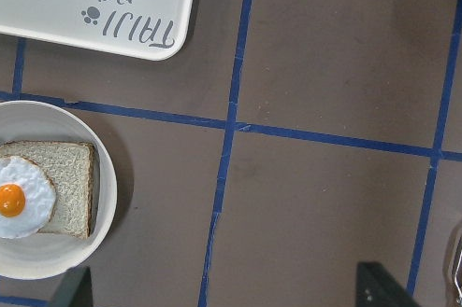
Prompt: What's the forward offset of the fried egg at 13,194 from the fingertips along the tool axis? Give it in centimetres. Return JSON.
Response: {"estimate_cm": 30}

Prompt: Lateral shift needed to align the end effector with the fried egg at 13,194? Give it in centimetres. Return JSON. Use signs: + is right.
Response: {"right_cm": -20}

